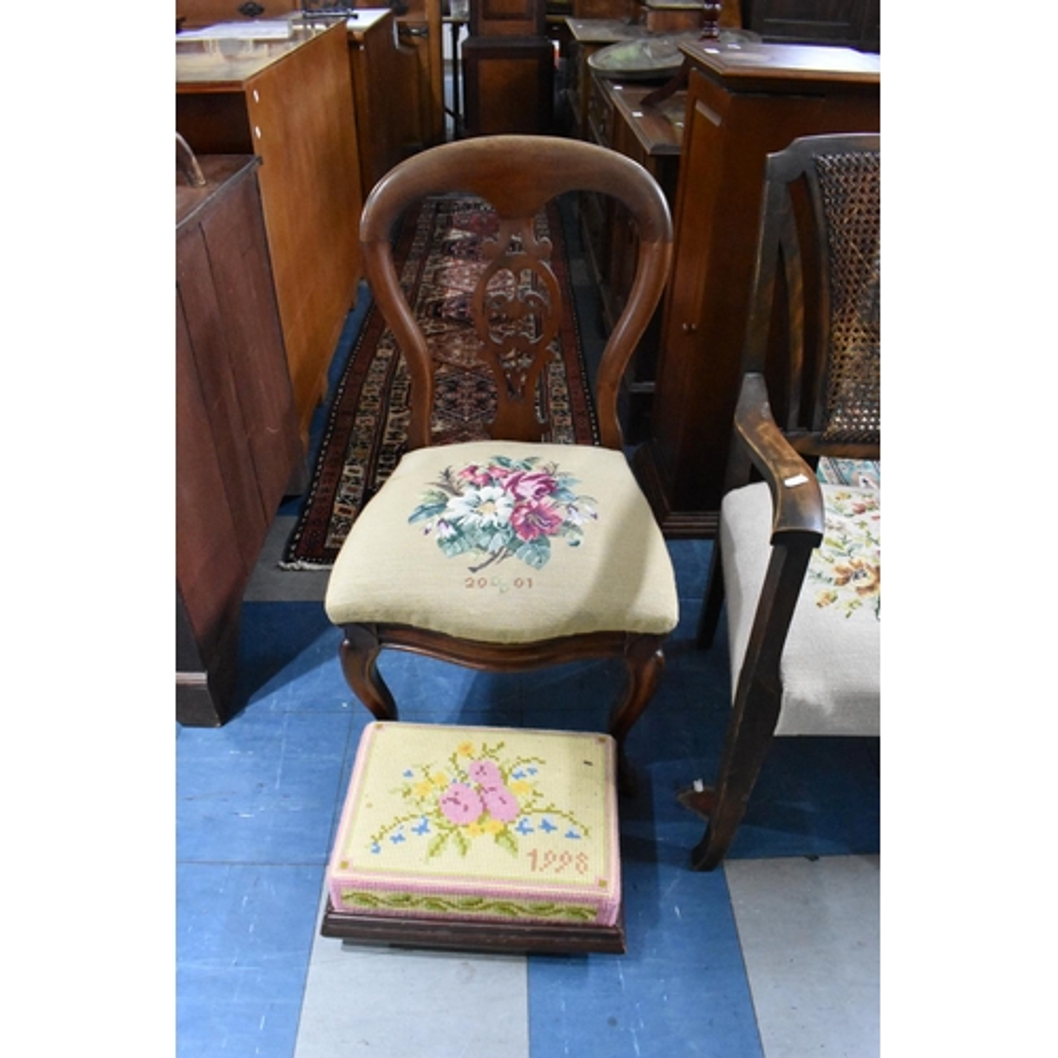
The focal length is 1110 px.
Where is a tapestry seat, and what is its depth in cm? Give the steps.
Pixel: (508, 546)
Edges: (339, 555), (665, 546)
Apparent span = sqrt((665 - 339)^2 + (555 - 546)^2) = 326 px
Physical span: about 40.0 cm
Depth = focal length * physical span / apparent span = 1110 * 40.0 / 326 = 136.2 cm
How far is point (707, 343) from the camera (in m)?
1.817
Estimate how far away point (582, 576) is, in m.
1.325
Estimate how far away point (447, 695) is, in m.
1.698
